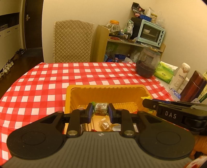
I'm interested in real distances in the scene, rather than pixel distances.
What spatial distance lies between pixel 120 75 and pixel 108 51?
890 mm

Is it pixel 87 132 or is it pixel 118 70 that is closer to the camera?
pixel 87 132

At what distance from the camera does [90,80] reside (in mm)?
408

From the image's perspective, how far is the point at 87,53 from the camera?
107.1 centimetres

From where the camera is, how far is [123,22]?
1132 millimetres

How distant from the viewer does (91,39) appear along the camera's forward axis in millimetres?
990

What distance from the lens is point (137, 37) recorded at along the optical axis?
1033 millimetres

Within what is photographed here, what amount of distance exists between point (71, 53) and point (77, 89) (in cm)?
84.6

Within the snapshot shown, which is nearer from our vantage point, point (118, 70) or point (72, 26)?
point (118, 70)

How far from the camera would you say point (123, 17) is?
109.2cm

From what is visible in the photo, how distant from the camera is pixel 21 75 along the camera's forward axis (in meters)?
1.41

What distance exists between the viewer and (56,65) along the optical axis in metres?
0.47

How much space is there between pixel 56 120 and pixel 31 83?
36.1 centimetres

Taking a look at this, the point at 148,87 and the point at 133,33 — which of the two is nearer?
the point at 148,87

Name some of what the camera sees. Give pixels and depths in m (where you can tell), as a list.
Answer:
- brown flask [194,86]
- yellow tray [107,90]: 0.306 m
- small green-ended wrapped candy [101,109]: 0.138 m

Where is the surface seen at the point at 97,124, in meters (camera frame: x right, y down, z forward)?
(-0.009, 0.126, 0.263)

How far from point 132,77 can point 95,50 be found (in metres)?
0.86

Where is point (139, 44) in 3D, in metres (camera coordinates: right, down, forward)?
(0.462, -0.438, 1.025)
